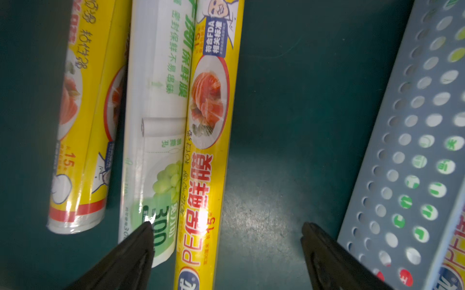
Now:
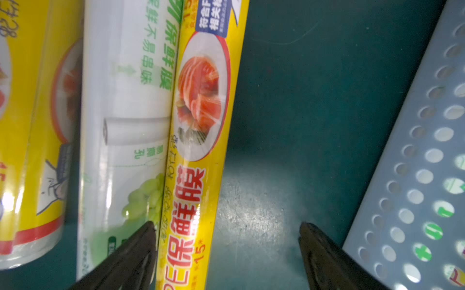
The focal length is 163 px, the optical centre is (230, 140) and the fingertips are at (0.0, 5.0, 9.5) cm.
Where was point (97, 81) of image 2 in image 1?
[138, 93]
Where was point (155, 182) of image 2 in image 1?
[175, 167]
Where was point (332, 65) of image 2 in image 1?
[316, 70]
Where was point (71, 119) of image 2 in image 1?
[115, 123]
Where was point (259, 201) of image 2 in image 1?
[261, 188]
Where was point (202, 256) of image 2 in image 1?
[213, 227]
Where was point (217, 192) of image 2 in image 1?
[223, 174]
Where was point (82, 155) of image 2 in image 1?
[125, 146]
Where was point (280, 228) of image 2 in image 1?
[280, 212]
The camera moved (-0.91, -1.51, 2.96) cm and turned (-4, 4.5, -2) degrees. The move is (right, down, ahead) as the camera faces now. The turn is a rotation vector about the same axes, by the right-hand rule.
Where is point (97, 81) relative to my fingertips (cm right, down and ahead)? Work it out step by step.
Same point in image 1: (138, 93)
Lens distortion: small
Without the rotation = (138, 93) rotated by (4, -4.5, 2) degrees = (120, 74)
Disparity in x = 120 - 97 = 23 px
Pixels from centre = 120 - 230 = -110 px
Depth = (focal length * move right - pixels from centre * move ahead) / disparity = (163 * (-0.91) - (-110) * 2.96) / 23 = (-148.33 - (-325.6)) / 23 = 177.27 / 23 = 7.7 cm
Right of the camera: about -6.3 cm
Down from the camera: about -2.6 cm
From the fingertips = (right, down, depth) - fingertips = (-6.3, -2.6, 7.7) - (0.0, 5.0, 9.5) = (-6.3, -7.6, -1.8) cm
If I closed now, would that point be between the fingertips? no
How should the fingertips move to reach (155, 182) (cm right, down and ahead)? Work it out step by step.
Same point in image 1: (175, 167)
Lens distortion: small
Without the rotation = (175, 167) rotated by (4, -4.5, 2) degrees = (160, 154)
Disparity in y = 154 - 182 = -28 px
Pixels from centre = 154 - 140 = 14 px
Depth = (focal length * move down - pixels from centre * move ahead) / disparity = (163 * (-1.51) - 14 * 2.96) / (-28) = (-246.13 - 41.44) / (-28) = -287.57 / (-28) = 10.3 cm
Right of the camera = (x - centre x) * depth / focal length = (155 - 230) * 10.3 / 163 = -4.7 cm
Down from the camera = (y - centre y) * depth / focal length = (182 - 140) * 10.3 / 163 = 2.7 cm
From the fingertips = (right, down, depth) - fingertips = (-4.7, 2.7, 10.3) - (0.0, 5.0, 9.5) = (-4.7, -2.3, 0.8) cm
If I closed now, would that point be between the fingertips? no
